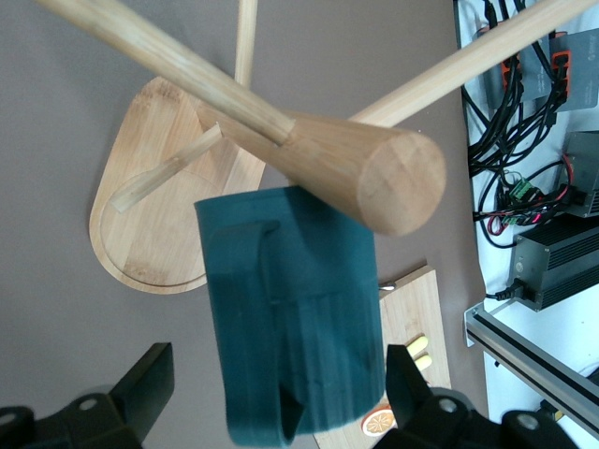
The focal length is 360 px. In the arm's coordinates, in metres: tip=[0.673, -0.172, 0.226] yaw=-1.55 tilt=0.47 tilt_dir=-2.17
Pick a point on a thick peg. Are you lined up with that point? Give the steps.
Thick peg: pixel (364, 168)
Spot straight below the gripper: (279, 365)
Error right in the image ~ 0.001 m
Error up in the image ~ 0.100 m
Image right, in the arm's axes = (cos(yaw), sin(yaw)) = (cos(-1.55), sin(-1.55)) = (0.021, -1.000)
Image up, in the arm's axes = (-sin(yaw), cos(yaw)) = (1.000, 0.021)
Move = error right * image right + error up * image up = 0.001 * (0.021, -1.000) + 0.100 * (1.000, 0.021) = (0.100, 0.001) m
Goal = tip + move = (0.673, -0.172) + (0.100, 0.001) = (0.773, -0.171) m
Distance to move = sqrt(0.100**2 + 0.001**2) = 0.100 m
Lined up (within 0.02 m)? 0.100 >= 0.02, so no
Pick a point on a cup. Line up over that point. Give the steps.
Cup: pixel (300, 327)
Spot straight below the gripper: (279, 365)
Error right in the image ~ 0.001 m
Error up in the image ~ 0.037 m
Image right, in the arm's axes = (cos(yaw), sin(yaw)) = (cos(-1.55), sin(-1.55)) = (0.021, -1.000)
Image up, in the arm's axes = (-sin(yaw), cos(yaw)) = (1.000, 0.021)
Move = error right * image right + error up * image up = 0.001 * (0.021, -1.000) + 0.037 * (1.000, 0.021) = (0.037, 0.000) m
Goal = tip + move = (0.673, -0.172) + (0.037, 0.000) = (0.710, -0.172) m
Distance to move = sqrt(0.037**2 + 0.000**2) = 0.037 m
Lined up before moving (within 0.02 m)? 0.037 >= 0.02, so no
